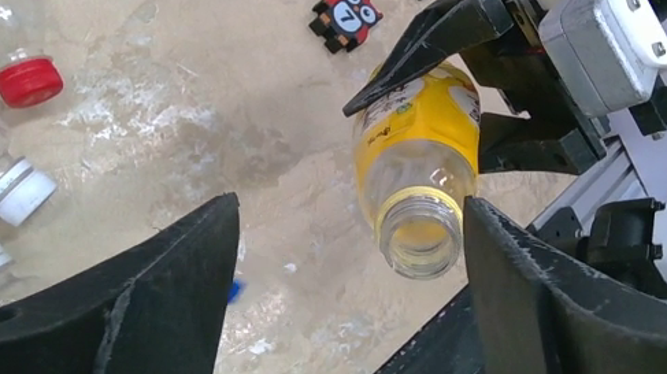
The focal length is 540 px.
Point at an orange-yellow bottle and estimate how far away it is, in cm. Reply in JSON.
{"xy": [417, 137], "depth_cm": 21.9}
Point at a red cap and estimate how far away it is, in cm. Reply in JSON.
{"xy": [30, 82], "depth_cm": 29.7}
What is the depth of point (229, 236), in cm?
13.6
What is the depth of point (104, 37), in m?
0.373
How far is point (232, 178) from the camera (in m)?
0.401
